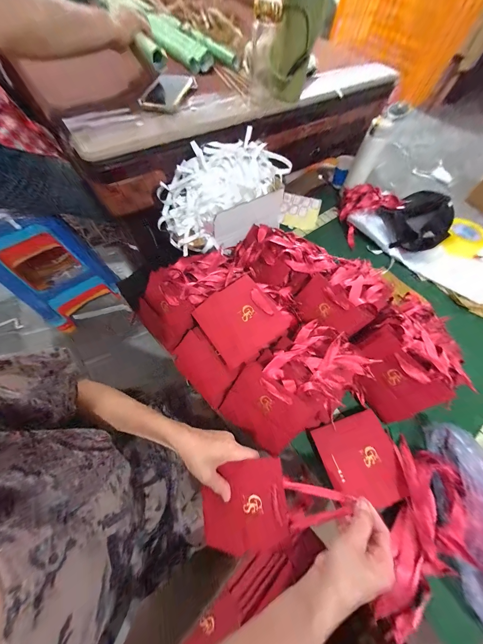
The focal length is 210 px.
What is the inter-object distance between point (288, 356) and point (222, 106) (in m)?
0.587

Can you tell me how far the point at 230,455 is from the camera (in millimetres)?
321

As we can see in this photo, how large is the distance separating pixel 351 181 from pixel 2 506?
0.996m

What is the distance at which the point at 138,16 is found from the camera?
433mm

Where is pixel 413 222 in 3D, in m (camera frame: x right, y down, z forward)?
(0.512, -0.296, 0.623)

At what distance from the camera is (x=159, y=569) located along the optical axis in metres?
0.385

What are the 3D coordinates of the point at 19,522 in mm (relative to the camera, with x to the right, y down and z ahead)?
(-189, 170, 177)

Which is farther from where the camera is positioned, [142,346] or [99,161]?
[142,346]

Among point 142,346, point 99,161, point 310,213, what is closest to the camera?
point 99,161

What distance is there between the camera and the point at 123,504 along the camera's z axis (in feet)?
0.950

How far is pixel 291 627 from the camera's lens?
240 millimetres

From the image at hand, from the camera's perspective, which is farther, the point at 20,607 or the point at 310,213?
the point at 310,213

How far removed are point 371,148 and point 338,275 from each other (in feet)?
1.559

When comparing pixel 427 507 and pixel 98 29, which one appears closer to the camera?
pixel 427 507

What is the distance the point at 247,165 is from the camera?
47.0 centimetres

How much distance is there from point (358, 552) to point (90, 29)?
98.3 cm

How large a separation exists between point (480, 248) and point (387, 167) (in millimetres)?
1613

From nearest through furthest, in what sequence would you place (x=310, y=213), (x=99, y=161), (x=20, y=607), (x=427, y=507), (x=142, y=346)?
(x=20, y=607)
(x=427, y=507)
(x=99, y=161)
(x=310, y=213)
(x=142, y=346)

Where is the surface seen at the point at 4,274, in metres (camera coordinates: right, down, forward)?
(-0.831, -0.166, 0.734)

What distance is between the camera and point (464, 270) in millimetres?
624

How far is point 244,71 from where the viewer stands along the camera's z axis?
0.549 metres

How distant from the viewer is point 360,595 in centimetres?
23.5

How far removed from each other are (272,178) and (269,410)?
507mm
